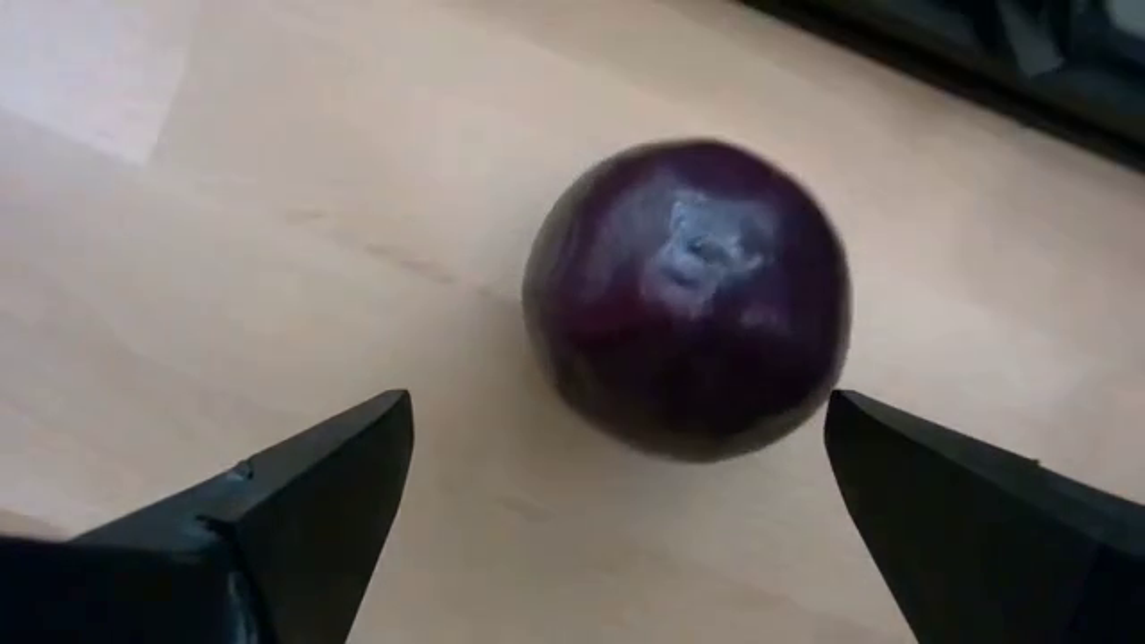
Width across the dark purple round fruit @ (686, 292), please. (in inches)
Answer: 2.6 inches
